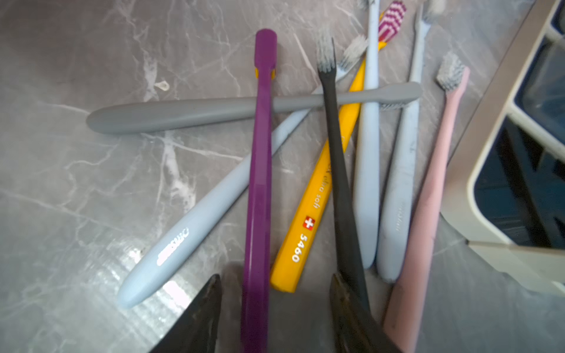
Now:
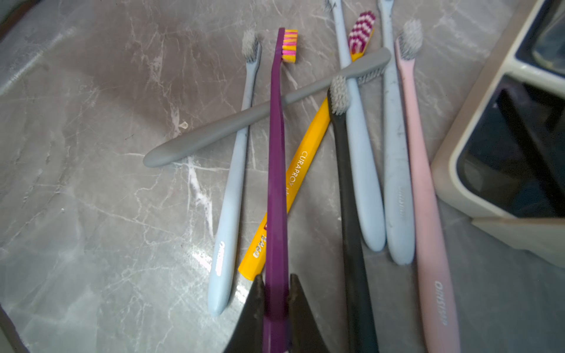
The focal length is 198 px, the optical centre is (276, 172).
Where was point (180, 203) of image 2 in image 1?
[145, 191]
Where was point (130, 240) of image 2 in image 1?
[47, 239]
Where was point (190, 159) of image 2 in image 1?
[168, 133]
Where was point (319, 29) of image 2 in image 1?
[342, 23]
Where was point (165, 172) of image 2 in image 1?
[125, 144]
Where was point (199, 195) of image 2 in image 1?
[176, 183]
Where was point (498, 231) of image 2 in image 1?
[492, 255]
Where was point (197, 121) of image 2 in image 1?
[183, 85]
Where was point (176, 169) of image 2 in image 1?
[144, 143]
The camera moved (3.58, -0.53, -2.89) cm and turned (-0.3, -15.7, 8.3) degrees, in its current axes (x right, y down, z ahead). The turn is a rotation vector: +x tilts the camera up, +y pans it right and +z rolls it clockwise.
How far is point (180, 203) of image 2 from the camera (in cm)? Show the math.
Match in image 1: (145, 191)
Lens distortion: small
Corrected for the turn = (145, 191) rotated by (0.3, 15.7, -8.3) degrees = (216, 200)
Disparity in x = 216 - 180 = 36 px
Pixels from centre = 216 - 276 = -60 px
Depth = (focal length * move right - pixels from centre * move ahead) / disparity = (198 * 3.58 - (-60) * (-2.89)) / 36 = (708.84 - 173.4) / 36 = 535.44 / 36 = 14.9 cm
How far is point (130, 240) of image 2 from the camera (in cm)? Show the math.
Match in image 1: (47, 239)
Lens distortion: small
Corrected for the turn = (47, 239) rotated by (0.3, 15.7, -8.3) degrees = (154, 246)
Disparity in x = 154 - 130 = 24 px
Pixels from centre = 154 - 276 = -122 px
Depth = (focal length * move right - pixels from centre * move ahead) / disparity = (198 * 3.58 - (-122) * (-2.89)) / 24 = (708.84 - 352.58) / 24 = 356.26 / 24 = 14.8 cm
